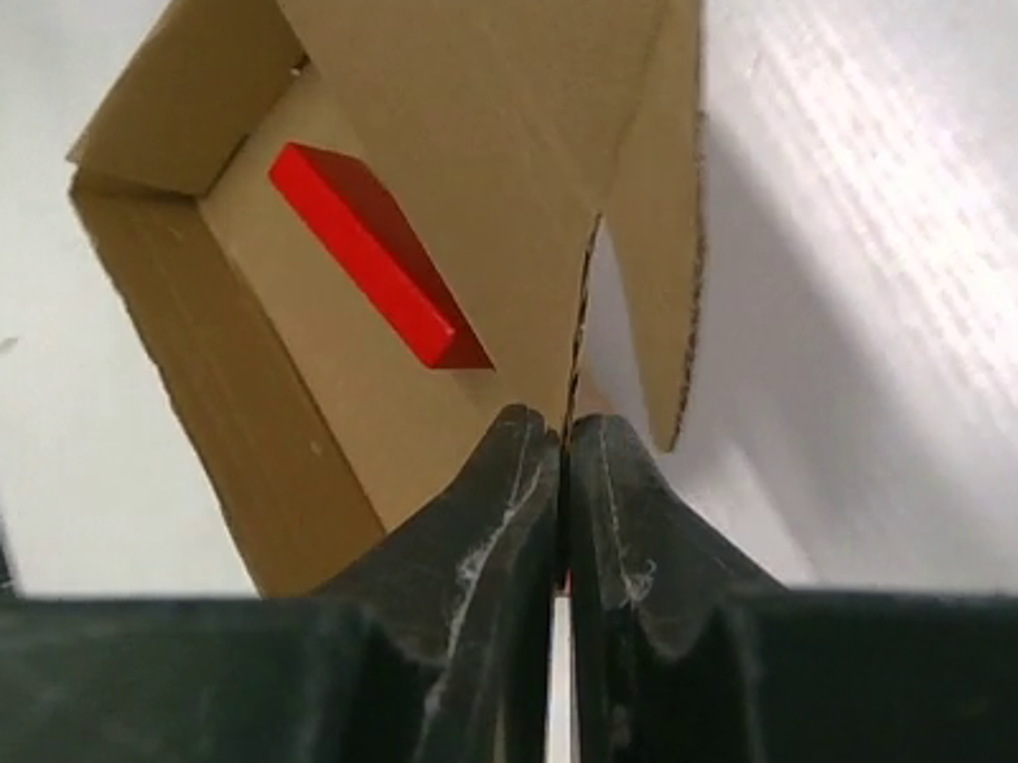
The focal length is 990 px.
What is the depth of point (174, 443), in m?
0.34
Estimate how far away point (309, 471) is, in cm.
29.2
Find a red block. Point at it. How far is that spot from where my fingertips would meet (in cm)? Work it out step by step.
Where the fingertips would meet: pixel (569, 429), depth ≈ 14.9 cm
Red block: pixel (329, 186), depth ≈ 27.1 cm
Forward = object depth − fingertip depth = 27.1 − 14.9 = 12.2 cm
Right of the fingertips ≈ -6.8 cm
Down from the fingertips ≈ -5.1 cm
Total distance = √(forward² + right² + down²) = √(12.2² + (-6.8)² + (-5.1)²) = 14.9 cm
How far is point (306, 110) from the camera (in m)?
0.32
